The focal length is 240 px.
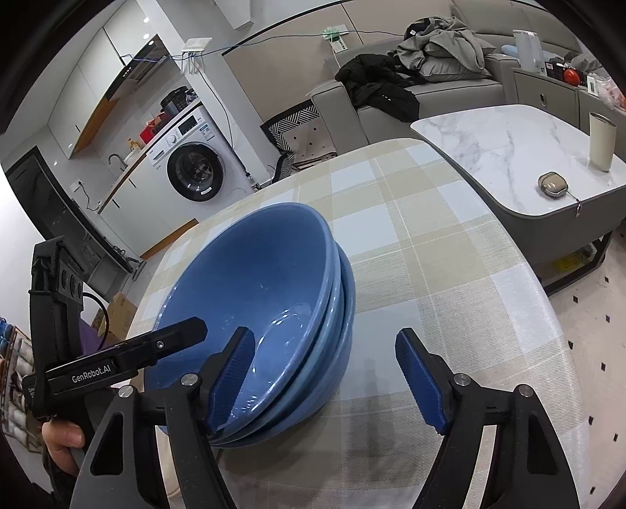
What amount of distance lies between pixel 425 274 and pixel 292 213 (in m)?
0.128

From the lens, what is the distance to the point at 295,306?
0.665ft

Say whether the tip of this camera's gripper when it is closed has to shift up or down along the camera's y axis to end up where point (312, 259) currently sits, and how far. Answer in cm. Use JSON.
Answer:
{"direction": "up", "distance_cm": 4.5}

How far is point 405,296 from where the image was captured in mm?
201

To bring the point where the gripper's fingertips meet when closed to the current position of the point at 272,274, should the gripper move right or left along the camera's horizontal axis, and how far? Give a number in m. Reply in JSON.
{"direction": "left", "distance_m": 0.047}

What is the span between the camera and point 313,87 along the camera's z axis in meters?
1.502

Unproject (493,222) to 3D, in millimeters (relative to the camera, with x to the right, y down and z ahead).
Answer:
(178, -51, 202)

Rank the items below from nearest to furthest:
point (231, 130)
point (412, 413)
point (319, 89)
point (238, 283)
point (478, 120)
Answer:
point (412, 413) < point (238, 283) < point (478, 120) < point (319, 89) < point (231, 130)

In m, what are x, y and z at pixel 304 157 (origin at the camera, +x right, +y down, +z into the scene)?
(-0.158, -0.937, 1.821)

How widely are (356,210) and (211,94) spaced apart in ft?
4.895

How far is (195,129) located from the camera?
1.227 metres

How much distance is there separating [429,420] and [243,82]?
7.219 ft

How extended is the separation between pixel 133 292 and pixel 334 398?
2.581 meters

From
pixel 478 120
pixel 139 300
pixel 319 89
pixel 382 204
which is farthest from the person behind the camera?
pixel 139 300

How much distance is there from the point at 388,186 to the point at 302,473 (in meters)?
0.350

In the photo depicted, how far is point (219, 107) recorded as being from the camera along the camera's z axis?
1163 mm

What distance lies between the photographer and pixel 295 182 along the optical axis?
453mm

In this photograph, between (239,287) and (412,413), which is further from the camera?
(239,287)

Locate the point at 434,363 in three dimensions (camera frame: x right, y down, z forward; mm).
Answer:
(44, 36, 83)

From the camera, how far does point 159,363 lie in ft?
0.454

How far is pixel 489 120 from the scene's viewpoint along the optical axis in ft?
1.655

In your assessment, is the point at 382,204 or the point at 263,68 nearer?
the point at 382,204

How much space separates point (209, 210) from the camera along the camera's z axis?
1730 millimetres

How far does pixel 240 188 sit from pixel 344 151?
811 millimetres

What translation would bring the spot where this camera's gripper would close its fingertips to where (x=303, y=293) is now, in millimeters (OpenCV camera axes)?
(-17, -18, 68)

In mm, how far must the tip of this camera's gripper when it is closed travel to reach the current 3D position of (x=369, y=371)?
72

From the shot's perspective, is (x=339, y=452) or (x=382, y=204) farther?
(x=382, y=204)
